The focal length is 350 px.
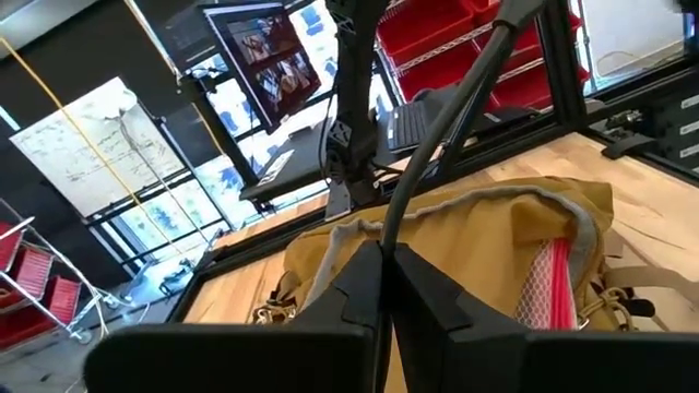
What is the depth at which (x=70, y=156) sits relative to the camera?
3051 millimetres

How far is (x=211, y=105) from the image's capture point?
3.727 feet

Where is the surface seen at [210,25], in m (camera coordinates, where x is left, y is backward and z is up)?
(0.371, -0.914, 0.455)

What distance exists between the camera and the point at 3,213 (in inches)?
120.75

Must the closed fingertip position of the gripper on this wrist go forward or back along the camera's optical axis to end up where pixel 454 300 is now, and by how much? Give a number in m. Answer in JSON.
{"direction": "back", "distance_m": 0.042}

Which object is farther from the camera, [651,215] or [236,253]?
[236,253]

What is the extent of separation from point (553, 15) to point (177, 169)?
3296 mm

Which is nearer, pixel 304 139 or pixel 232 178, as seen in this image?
pixel 304 139

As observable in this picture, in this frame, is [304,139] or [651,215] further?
[304,139]

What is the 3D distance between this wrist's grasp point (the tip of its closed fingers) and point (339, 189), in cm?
63.6

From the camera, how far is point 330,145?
59.1 centimetres

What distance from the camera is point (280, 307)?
36.6 centimetres

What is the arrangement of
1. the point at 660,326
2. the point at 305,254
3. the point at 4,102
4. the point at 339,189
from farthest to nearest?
the point at 4,102
the point at 339,189
the point at 305,254
the point at 660,326

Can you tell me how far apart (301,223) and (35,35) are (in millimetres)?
3291

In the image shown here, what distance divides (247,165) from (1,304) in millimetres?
3275

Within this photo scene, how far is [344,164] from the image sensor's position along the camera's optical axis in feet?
1.959

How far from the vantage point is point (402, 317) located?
8.3 centimetres

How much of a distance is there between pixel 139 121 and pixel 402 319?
3.508 metres

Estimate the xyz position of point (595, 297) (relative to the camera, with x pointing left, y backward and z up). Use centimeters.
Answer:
(-18.0, -25.9, -7.2)

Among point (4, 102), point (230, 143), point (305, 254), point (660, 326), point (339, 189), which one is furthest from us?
point (4, 102)

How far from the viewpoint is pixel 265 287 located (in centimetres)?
59.4

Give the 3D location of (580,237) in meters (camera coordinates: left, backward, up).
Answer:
(-0.170, -0.261, -0.028)

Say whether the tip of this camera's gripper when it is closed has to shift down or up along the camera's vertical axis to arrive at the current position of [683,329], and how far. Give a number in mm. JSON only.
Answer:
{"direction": "down", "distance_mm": 83}

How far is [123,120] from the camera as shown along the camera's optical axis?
2974 millimetres

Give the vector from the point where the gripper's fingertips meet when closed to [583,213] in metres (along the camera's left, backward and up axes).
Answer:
(-0.163, -0.153, 0.009)

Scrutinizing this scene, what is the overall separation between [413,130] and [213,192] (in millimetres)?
2773

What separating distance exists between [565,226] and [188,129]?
3307mm
